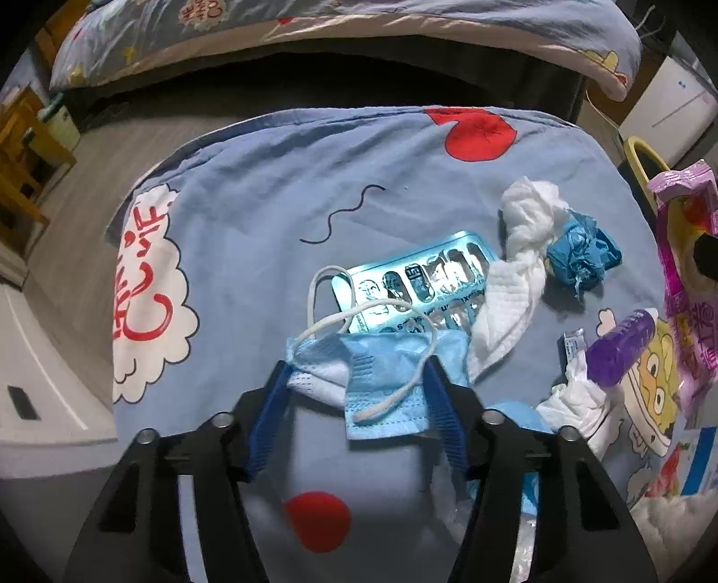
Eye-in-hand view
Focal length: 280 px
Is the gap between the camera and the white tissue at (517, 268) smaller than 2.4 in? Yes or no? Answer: no
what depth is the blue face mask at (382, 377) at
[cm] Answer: Roughly 11.2 cm.
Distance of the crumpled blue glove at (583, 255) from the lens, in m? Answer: 0.128 m or so.
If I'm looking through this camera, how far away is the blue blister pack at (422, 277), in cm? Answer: It's roughly 14.7 cm from the lens.
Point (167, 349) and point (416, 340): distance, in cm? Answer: I get 13.2 cm.
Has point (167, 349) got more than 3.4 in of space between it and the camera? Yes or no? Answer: yes
